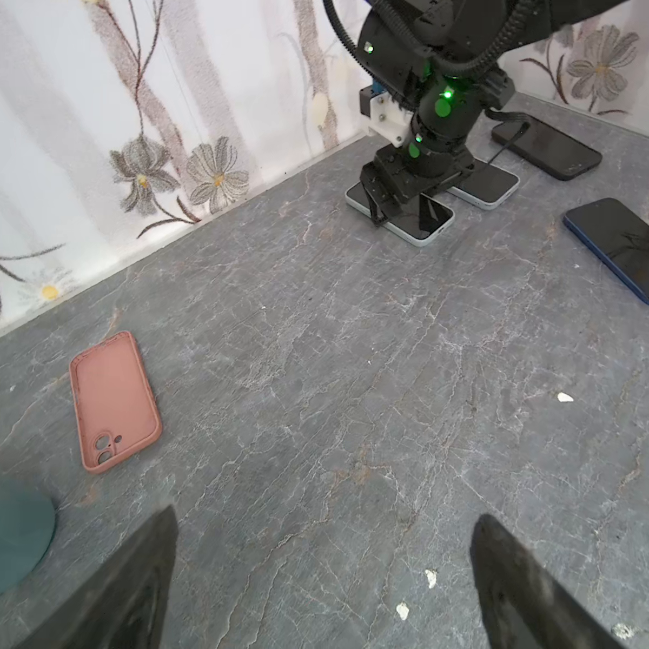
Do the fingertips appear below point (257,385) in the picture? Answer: Yes.
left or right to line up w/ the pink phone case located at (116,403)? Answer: Left.
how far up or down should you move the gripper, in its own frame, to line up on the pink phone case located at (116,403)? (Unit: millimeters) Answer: Down: 162 mm.
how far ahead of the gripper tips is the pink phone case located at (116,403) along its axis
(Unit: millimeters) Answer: ~252 mm.
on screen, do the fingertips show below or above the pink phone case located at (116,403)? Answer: Below.
